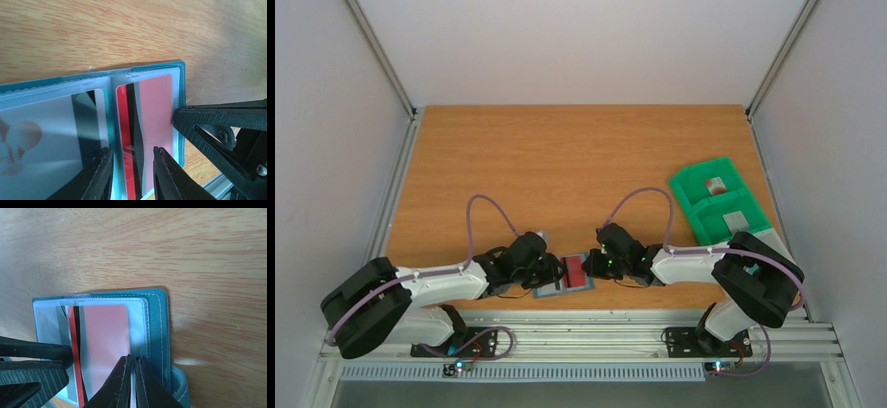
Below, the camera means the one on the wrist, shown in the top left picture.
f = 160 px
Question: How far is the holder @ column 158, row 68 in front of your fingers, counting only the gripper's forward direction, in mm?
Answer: 45 mm

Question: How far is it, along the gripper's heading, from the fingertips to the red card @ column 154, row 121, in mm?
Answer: 26 mm

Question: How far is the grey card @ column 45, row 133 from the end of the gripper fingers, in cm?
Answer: 4.9 cm

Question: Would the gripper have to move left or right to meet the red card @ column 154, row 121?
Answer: right

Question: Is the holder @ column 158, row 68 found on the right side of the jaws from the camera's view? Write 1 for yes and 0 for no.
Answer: 1

